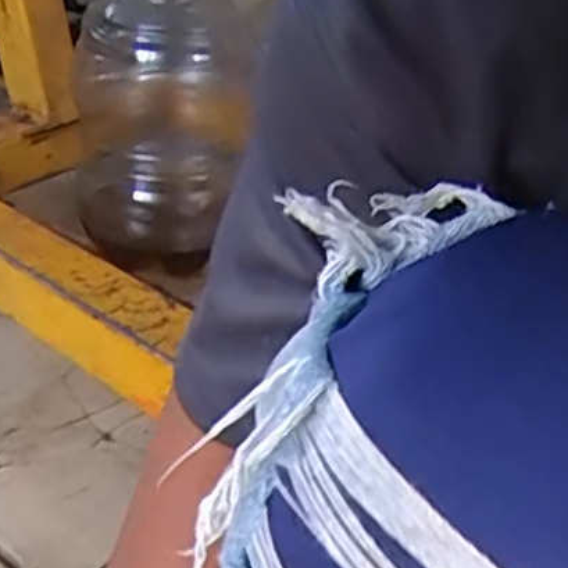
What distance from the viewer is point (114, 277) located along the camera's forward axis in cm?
79.5

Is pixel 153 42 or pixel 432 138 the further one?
pixel 153 42

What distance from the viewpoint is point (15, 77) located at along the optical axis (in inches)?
43.27

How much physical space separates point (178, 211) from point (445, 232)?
968mm

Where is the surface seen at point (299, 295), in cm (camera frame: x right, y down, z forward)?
(0.5, 0.4, 29.4)

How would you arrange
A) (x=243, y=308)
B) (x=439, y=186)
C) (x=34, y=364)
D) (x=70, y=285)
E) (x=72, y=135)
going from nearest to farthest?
(x=439, y=186) → (x=243, y=308) → (x=70, y=285) → (x=34, y=364) → (x=72, y=135)

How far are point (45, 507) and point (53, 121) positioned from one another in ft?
1.720

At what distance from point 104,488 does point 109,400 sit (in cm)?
12.3

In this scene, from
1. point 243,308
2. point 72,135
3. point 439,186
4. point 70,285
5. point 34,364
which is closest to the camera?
point 439,186

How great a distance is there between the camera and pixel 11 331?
3.258ft

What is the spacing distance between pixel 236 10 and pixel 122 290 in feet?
1.483

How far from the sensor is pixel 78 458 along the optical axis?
832mm

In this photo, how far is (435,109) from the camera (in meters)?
0.219

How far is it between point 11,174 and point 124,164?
182 millimetres

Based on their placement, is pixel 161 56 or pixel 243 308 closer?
pixel 243 308

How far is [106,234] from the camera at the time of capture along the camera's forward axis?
3.793 feet

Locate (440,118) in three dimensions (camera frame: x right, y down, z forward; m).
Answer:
(0.040, -0.043, 0.219)

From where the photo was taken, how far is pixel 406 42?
213mm

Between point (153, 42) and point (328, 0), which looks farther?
point (153, 42)

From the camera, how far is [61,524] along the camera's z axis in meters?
0.765

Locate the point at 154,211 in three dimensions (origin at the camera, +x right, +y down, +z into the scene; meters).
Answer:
(-0.170, -0.095, 1.110)

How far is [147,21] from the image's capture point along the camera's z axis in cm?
94.0

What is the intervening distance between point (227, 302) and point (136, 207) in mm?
796
